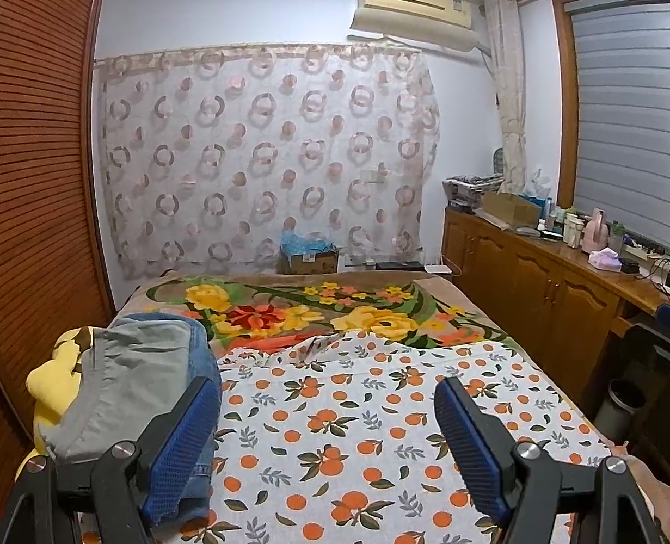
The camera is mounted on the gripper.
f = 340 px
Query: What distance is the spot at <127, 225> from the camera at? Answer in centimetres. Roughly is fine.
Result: 186 cm, roughly.
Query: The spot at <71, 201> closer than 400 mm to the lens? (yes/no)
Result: No
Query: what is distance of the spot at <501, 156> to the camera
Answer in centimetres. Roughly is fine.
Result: 213 cm.
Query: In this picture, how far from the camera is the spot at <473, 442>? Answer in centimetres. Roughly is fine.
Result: It's roughly 8 cm from the lens.
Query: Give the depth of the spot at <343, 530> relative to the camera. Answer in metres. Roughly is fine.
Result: The depth is 0.25 m.
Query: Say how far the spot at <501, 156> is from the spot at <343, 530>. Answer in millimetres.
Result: Estimated: 2482 mm.
